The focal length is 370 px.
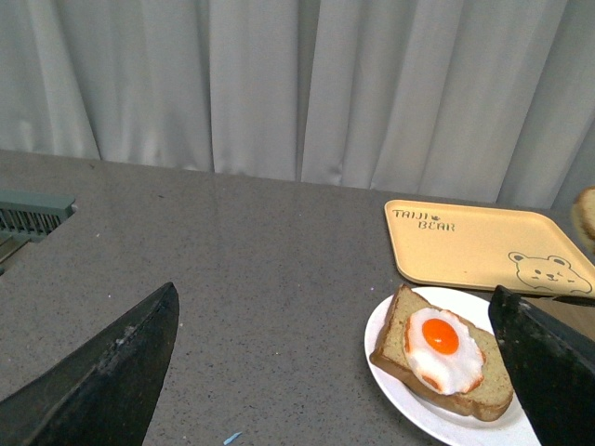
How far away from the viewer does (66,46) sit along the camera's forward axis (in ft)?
2.228

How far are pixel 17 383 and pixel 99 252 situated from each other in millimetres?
215

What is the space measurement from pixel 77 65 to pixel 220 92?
0.938ft

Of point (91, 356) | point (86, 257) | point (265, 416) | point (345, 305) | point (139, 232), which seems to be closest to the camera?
point (91, 356)

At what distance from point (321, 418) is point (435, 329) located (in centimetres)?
14.0

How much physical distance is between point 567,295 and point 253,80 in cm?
60.2

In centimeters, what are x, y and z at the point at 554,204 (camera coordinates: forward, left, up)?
(73.7, -51.6, 4.7)

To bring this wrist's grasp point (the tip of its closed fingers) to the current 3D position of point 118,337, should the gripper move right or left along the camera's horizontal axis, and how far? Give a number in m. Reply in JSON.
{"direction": "left", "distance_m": 0.046}

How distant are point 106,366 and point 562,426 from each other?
3.57 inches

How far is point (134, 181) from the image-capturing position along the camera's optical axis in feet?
2.405

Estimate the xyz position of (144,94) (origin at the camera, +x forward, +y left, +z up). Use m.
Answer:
(0.721, 0.298, 0.262)

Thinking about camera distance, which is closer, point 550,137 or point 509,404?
point 509,404

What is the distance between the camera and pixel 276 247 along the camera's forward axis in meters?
0.577

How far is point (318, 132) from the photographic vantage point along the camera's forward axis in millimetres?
696

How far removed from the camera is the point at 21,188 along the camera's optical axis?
69.0 cm

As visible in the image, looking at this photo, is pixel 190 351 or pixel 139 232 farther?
pixel 139 232

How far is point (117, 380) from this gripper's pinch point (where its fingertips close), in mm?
56

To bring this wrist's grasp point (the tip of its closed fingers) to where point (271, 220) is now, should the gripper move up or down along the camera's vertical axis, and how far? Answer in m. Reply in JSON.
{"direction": "up", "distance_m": 0.032}

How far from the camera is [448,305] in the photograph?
0.457 meters

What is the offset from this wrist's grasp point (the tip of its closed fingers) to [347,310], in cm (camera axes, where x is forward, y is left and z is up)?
(36.9, -5.3, -8.6)

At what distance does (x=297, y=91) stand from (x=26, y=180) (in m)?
0.552

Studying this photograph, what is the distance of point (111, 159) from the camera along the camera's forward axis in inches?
31.97

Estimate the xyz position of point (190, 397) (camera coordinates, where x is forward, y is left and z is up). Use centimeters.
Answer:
(36.0, 10.4, -16.5)

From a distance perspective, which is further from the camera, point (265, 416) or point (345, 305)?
point (345, 305)

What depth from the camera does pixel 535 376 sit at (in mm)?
82

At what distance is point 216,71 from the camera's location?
0.661 meters

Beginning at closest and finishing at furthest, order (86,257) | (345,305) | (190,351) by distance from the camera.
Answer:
(190,351) → (345,305) → (86,257)
